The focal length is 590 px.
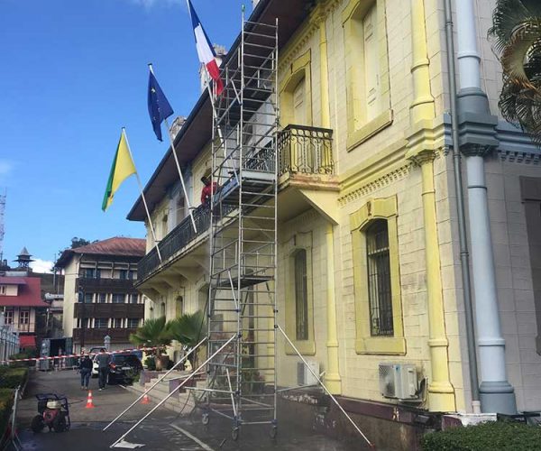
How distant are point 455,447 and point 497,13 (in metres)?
5.49

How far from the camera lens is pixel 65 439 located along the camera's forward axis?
478 inches

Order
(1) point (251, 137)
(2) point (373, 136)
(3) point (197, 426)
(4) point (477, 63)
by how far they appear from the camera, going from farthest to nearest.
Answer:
(1) point (251, 137)
(3) point (197, 426)
(2) point (373, 136)
(4) point (477, 63)

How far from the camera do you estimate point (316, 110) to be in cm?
1352

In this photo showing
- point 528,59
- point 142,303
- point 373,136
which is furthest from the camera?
point 142,303

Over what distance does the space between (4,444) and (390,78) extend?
9683 mm

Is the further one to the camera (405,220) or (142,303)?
(142,303)

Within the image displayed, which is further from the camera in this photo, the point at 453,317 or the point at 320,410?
the point at 320,410

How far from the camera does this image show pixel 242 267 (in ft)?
41.1

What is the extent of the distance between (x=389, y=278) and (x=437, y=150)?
258cm

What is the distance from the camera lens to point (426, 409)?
8.97m

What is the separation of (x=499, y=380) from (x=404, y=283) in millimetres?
2219

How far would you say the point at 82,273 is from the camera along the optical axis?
5675 centimetres

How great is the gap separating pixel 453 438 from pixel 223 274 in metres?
11.1

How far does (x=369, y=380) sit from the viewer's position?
10.8 metres

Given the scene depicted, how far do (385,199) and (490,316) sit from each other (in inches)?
116

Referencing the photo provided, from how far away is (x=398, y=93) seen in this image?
10.4 m

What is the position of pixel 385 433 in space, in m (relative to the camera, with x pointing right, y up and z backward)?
(1.93, -3.50, -9.98)

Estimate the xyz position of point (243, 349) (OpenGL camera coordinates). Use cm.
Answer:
(-71, -331, -1584)

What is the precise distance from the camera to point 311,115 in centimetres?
1373

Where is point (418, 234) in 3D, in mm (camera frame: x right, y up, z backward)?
(2385, -152, -9547)

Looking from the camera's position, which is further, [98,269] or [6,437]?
[98,269]

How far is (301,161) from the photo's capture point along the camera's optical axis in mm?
12789
